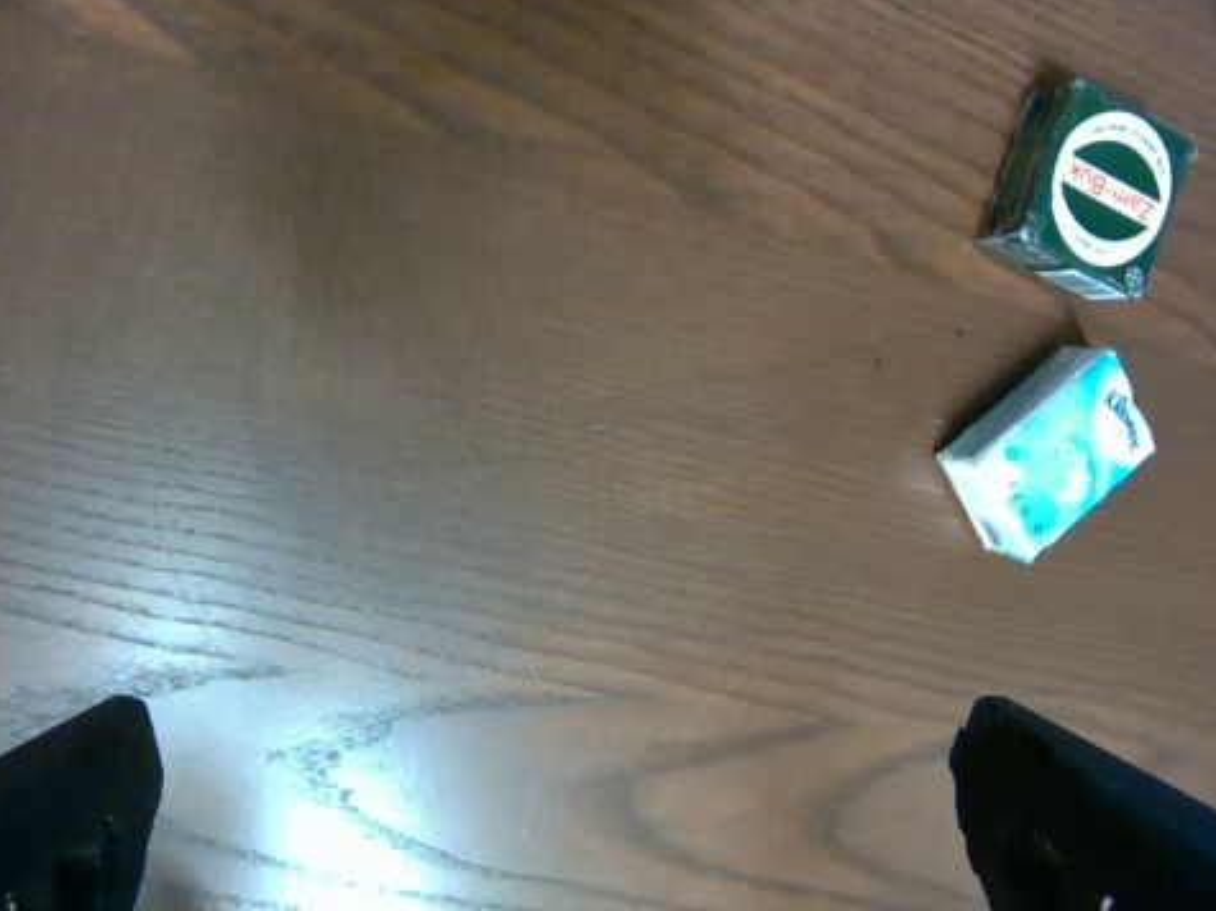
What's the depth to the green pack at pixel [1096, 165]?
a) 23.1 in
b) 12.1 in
b

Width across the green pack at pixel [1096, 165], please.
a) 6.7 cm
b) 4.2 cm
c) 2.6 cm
a

